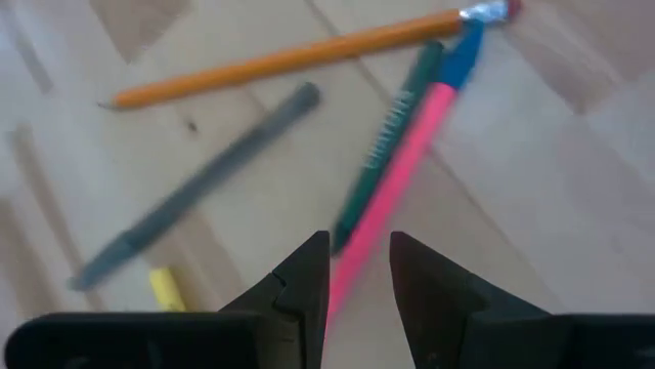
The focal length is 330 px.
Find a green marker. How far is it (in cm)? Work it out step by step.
Location: (422, 76)
Edge pixels: (334, 237), (441, 43)
Size in the image = sqrt((441 - 334)^2 + (237 - 43)^2) = 222 px
Real size: about 8.2 cm
Distance = focal length * real size / size in the image = 330 * 8.2 / 222 = 12.2 cm
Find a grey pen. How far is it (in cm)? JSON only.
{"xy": [133, 241], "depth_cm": 15.8}
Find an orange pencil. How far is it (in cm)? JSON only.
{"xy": [344, 46], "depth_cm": 13.3}
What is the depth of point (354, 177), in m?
0.13
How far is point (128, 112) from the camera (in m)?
0.17
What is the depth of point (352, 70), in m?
0.13
